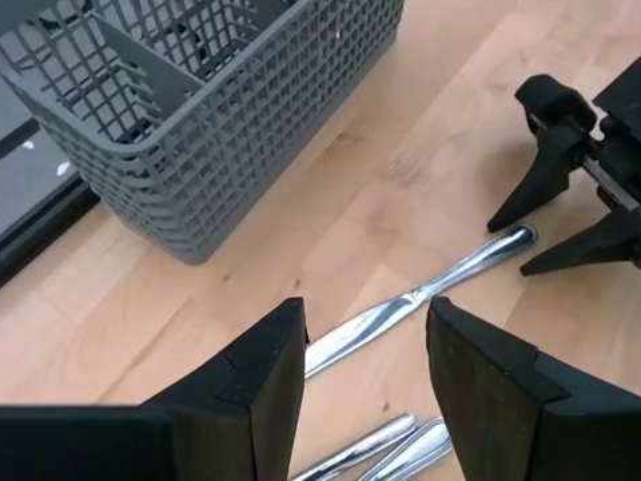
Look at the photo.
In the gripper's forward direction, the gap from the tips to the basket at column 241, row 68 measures fourteen centimetres.
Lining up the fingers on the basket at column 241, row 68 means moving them six centimetres to the left and six centimetres up.
